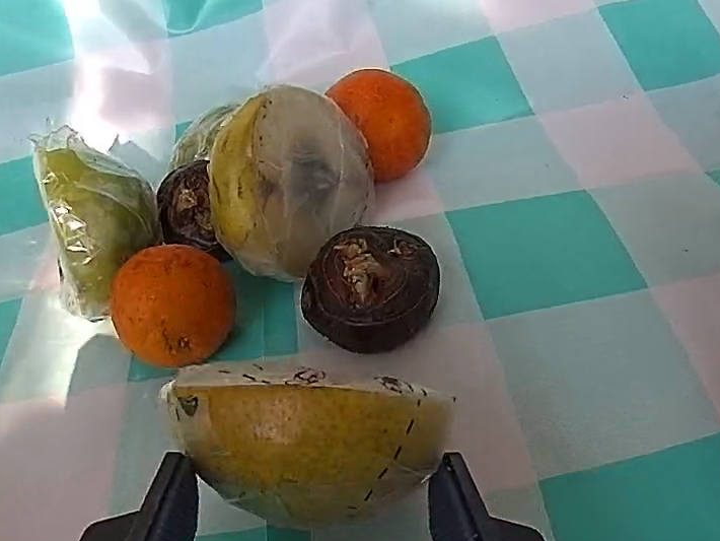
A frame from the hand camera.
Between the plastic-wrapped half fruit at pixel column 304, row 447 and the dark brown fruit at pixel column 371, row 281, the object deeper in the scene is the dark brown fruit.
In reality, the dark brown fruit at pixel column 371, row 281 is 4 cm wide.
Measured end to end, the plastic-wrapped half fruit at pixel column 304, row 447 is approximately 5 cm.
